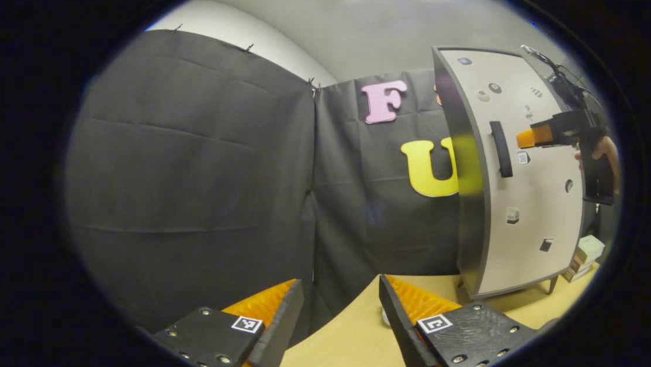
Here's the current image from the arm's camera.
How far does the camera sit from the surface at (305, 64)? A rough figure will do. Write numbers in words.
two thousand ninety millimetres

What's the camera depth reading for the surface at (340, 211)? A rough figure will do. Write numbers in words.
one thousand thirty-four millimetres

If I drew a straight line from the surface at (486, 113) to the surface at (305, 64), how long would it be? A rough figure will do. Write numbers in words.
two thousand five hundred forty-two millimetres

What's the z-distance of the surface at (229, 203) from the camera? A rough figure will do. Write numbers in words.
seven hundred ten millimetres

